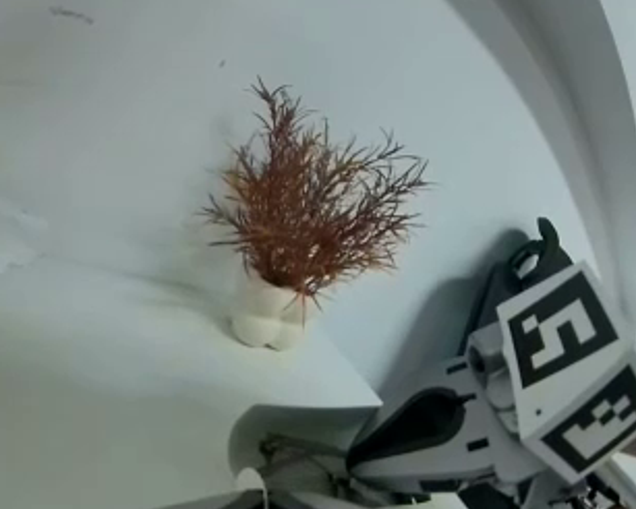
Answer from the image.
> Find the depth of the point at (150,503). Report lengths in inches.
4.6 in from the camera.
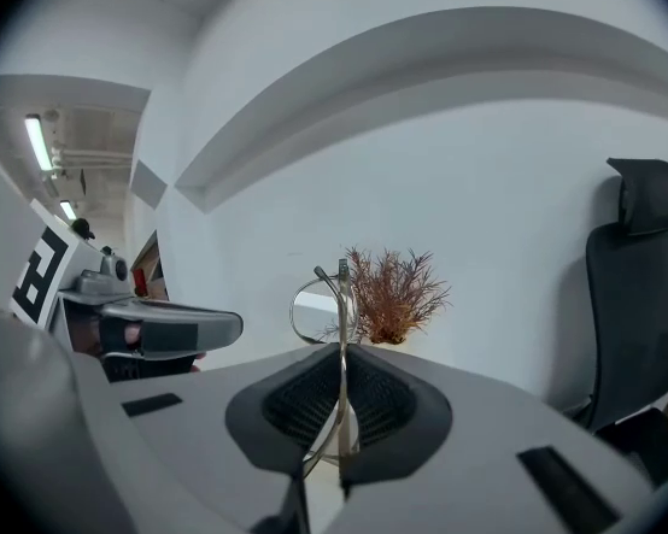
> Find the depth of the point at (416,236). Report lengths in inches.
14.7 in from the camera.
